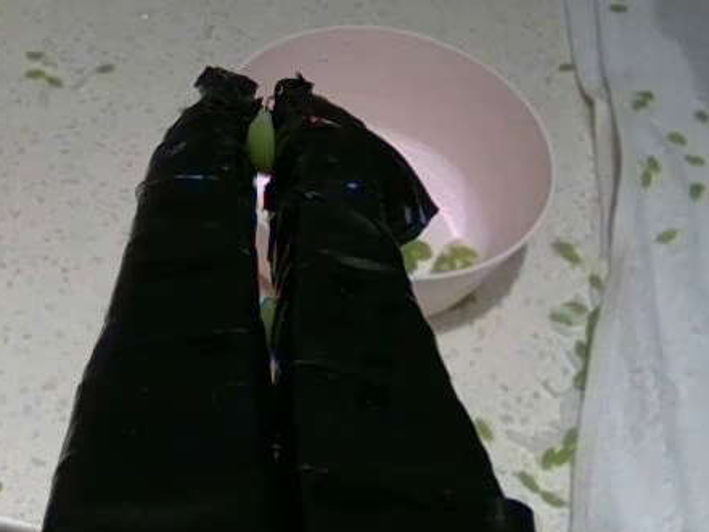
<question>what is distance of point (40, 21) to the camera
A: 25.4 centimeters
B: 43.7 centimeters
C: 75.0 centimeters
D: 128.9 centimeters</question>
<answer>B</answer>
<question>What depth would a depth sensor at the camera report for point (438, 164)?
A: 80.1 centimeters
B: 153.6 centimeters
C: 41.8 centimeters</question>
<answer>C</answer>
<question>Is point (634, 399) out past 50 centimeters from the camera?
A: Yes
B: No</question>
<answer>B</answer>
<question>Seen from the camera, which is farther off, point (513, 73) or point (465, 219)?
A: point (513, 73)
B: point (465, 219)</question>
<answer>A</answer>
